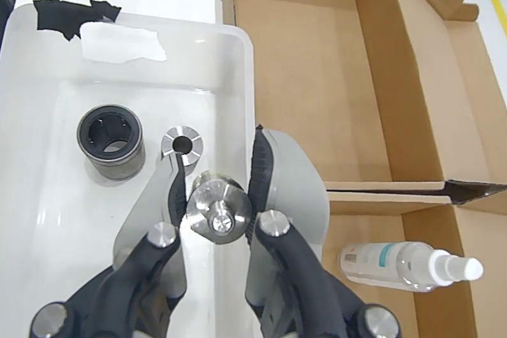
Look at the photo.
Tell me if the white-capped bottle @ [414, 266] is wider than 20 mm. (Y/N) Y.
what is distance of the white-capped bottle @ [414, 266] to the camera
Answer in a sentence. The camera is separated from the white-capped bottle @ [414, 266] by 0.231 m.
